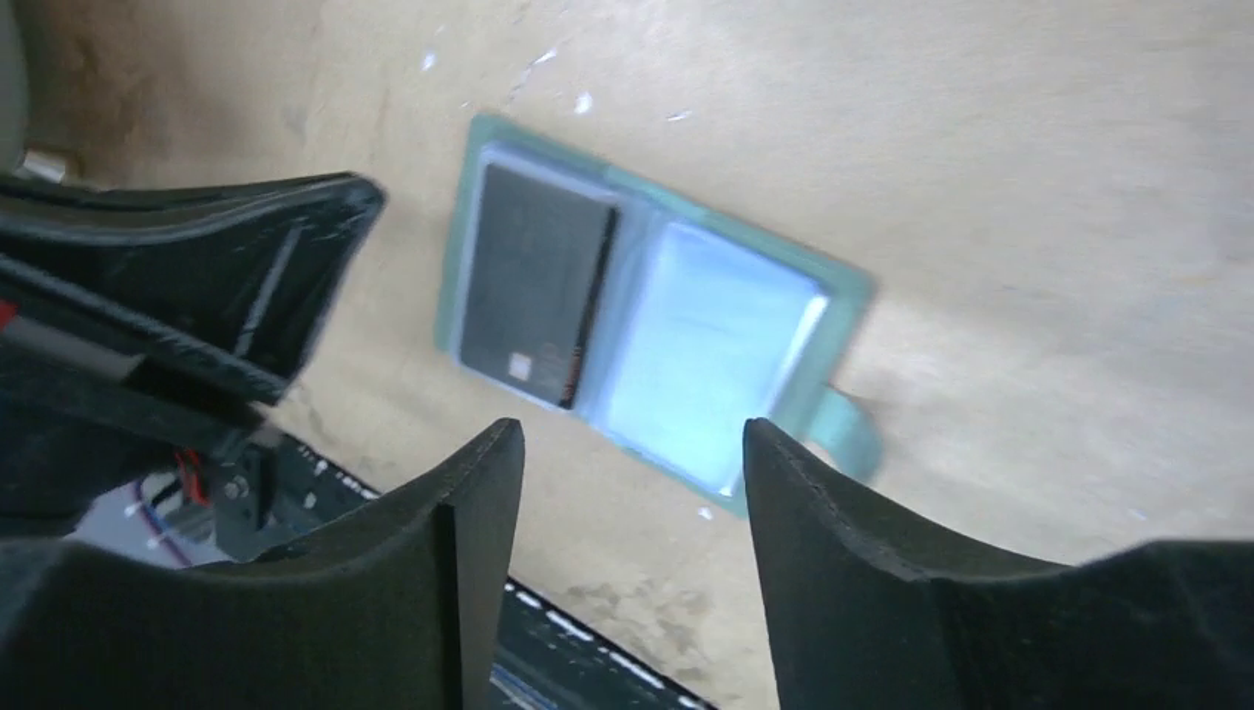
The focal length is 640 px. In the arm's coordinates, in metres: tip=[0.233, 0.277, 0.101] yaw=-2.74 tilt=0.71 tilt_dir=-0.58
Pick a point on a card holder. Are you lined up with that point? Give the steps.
Card holder: at (697, 340)
Spot straight below the gripper: (744, 336)
Gap right in the image ≈ -0.018 m
Gap up in the image ≈ -0.003 m
Image right, in the arm's axes = (cos(yaw), sin(yaw)) = (cos(-2.74), sin(-2.74)) = (-0.920, -0.391)
Image up, in the arm's axes = (-sin(yaw), cos(yaw)) = (0.391, -0.920)
Move = gap right · image right + gap up · image up = -0.018 · (-0.920, -0.391) + (-0.003) · (0.391, -0.920) = (0.015, 0.010) m
Target = tip + move = (0.233, 0.277) + (0.015, 0.010) = (0.248, 0.287) m
Distance to move = √(0.015² + 0.010²) = 0.018 m
Lined up (within 0.02 m)? 0.018 < 0.02, so yes
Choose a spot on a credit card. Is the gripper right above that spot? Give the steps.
Credit card: at (537, 280)
Spot straight below the gripper: (744, 336)
Gap right in the image ≈ -0.077 m
Gap up in the image ≈ 0.016 m
Image right, in the arm's axes = (cos(yaw), sin(yaw)) = (cos(-2.74), sin(-2.74)) = (-0.920, -0.391)
Image up, in the arm's axes = (-sin(yaw), cos(yaw)) = (0.391, -0.920)
Move = gap right · image right + gap up · image up = -0.077 · (-0.920, -0.391) + 0.016 · (0.391, -0.920) = (0.077, 0.015) m
Target = tip + move = (0.233, 0.277) + (0.077, 0.015) = (0.310, 0.292) m
Distance to move = √(0.077² + 0.015²) = 0.078 m
Lined up (within 0.02 m)? 0.078 ≥ 0.02, so no
